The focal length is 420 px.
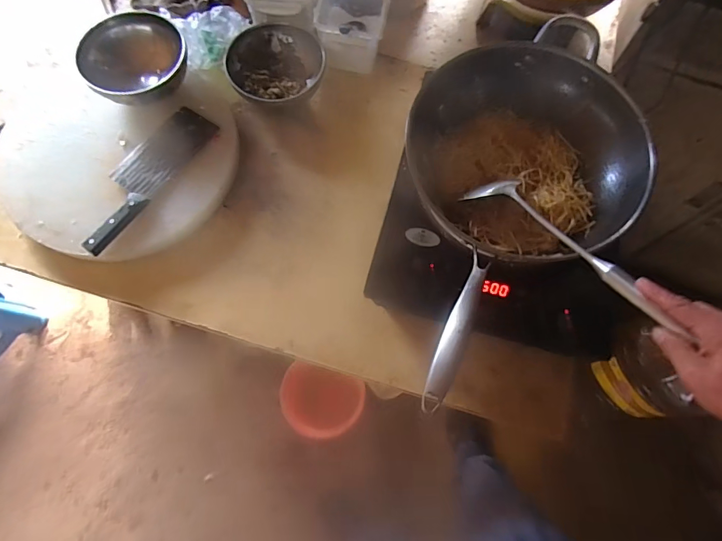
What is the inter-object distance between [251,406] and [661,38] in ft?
4.574

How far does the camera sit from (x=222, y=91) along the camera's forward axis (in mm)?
768

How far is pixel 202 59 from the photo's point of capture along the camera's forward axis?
0.760m

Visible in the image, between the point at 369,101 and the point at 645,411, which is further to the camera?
the point at 645,411

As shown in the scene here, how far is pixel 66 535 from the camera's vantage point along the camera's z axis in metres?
1.278

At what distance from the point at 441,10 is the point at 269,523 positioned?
1484 mm

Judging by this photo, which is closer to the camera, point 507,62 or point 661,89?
point 507,62

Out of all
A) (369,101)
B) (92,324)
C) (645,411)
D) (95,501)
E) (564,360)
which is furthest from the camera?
(92,324)

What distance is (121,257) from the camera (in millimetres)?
662

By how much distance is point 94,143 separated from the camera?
700 mm

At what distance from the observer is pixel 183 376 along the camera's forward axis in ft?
4.578

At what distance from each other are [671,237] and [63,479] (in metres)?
2.012

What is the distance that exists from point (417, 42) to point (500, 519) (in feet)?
2.845

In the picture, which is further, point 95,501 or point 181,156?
point 95,501

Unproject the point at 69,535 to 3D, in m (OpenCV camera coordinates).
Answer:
(-0.892, 0.813, 1.279)

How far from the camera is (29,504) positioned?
128.8cm

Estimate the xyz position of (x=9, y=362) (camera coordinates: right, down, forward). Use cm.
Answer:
(-119.0, 31.4, 141.4)

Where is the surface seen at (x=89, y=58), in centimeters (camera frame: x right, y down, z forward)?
(-44.3, -34.7, 68.2)

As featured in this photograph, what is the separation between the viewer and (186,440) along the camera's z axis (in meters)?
1.353

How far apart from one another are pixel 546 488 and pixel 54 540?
1453 millimetres

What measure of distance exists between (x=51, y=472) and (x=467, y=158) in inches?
60.75

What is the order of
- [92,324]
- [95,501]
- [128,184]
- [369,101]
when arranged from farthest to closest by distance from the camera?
[92,324] → [95,501] → [369,101] → [128,184]

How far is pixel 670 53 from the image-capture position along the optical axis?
0.772m
